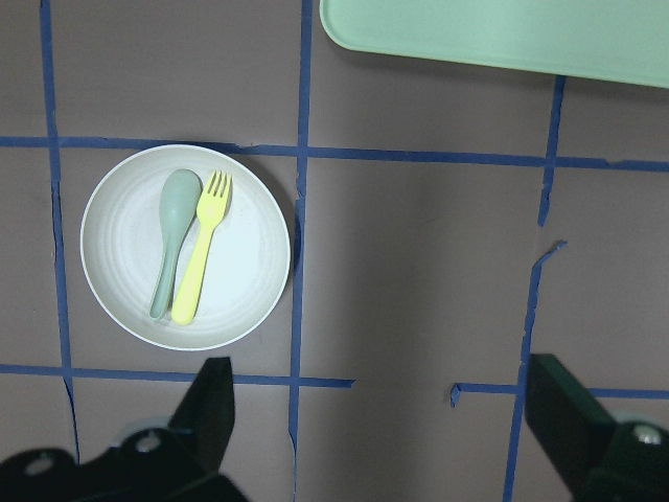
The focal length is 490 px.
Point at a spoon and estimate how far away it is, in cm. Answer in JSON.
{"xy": [182, 188], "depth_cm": 46.1}
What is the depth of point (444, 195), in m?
0.476
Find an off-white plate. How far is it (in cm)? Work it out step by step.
Pixel: (121, 241)
Opposite edges: (81, 247), (289, 247)
Size in the image = 289 - 81 = 208 px
Actual size ≈ 19.5 cm
Distance from the camera = focal length · actual size / size in the image = 490 · 19.5 / 208 = 45.9 cm
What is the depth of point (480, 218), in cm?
48.0
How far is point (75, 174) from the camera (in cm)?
47.3
